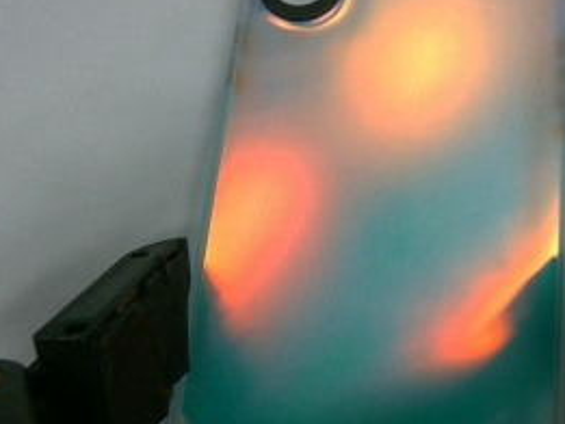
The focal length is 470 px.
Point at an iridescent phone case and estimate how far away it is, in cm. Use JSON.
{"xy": [377, 321], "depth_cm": 8.8}
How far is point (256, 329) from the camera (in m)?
0.090
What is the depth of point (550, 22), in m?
0.111
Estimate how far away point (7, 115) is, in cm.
10.8
